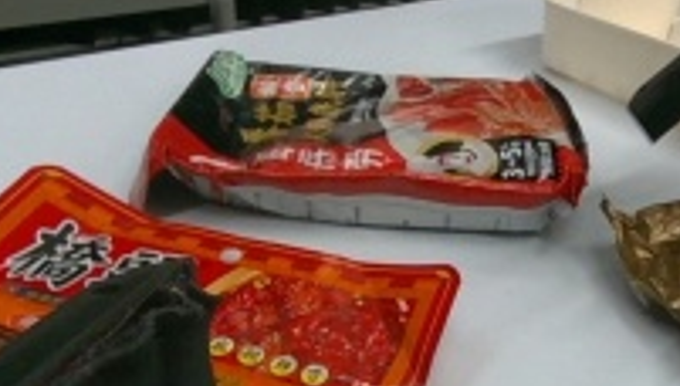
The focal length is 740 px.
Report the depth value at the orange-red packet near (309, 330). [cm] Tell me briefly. 25.6 cm from the camera.
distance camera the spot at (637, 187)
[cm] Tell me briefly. Somewhere near 37.5 cm.
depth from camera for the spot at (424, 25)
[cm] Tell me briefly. Maybe 60.8 cm.
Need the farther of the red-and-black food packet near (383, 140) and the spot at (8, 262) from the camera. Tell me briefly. Farther: the red-and-black food packet near (383, 140)
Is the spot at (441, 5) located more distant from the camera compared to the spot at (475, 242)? yes
